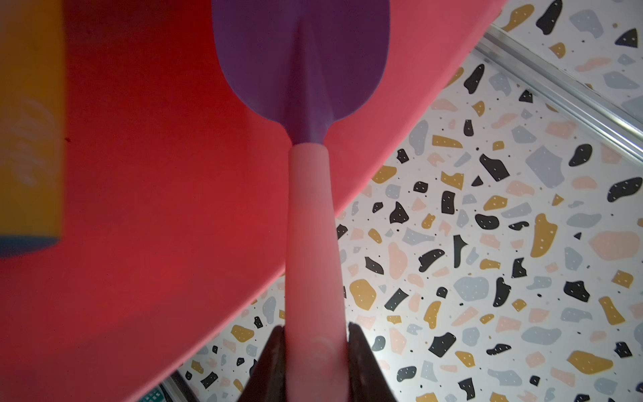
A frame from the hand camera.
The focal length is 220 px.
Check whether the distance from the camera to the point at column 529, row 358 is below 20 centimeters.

No.

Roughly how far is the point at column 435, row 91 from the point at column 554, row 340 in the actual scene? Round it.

57 centimeters.

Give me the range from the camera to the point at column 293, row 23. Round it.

9 centimeters.

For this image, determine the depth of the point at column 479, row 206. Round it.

43 centimeters.

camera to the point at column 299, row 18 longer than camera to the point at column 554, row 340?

No.

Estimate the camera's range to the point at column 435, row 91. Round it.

11 centimeters.

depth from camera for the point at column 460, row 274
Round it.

45 centimeters.

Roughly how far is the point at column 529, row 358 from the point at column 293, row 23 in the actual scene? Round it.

64 centimeters.

